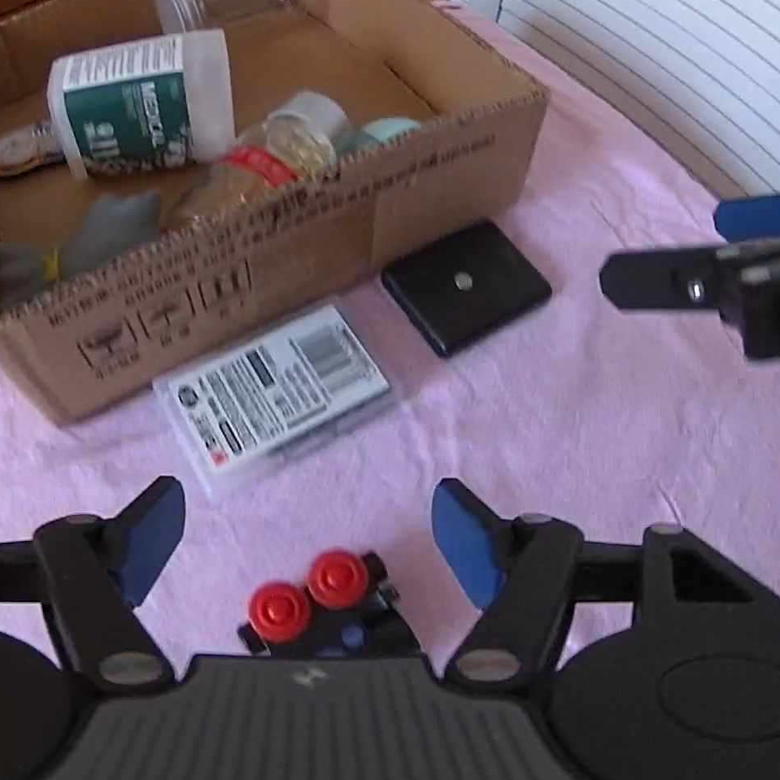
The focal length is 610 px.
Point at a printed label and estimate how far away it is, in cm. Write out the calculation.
Location: (276, 390)
Edge pixels: (181, 432), (365, 348)
Apparent size = sqrt((365 - 181)^2 + (432 - 348)^2) = 202 px
Real size: about 8.1 cm
Depth = focal length * real size / apparent size = 610 * 8.1 / 202 = 24.5 cm
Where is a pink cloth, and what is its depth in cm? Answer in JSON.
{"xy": [602, 418], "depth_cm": 23.8}
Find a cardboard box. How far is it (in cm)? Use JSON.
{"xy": [447, 182], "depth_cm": 24.5}
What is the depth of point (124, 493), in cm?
22.5
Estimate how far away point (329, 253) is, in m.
0.24
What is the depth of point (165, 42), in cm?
24.6
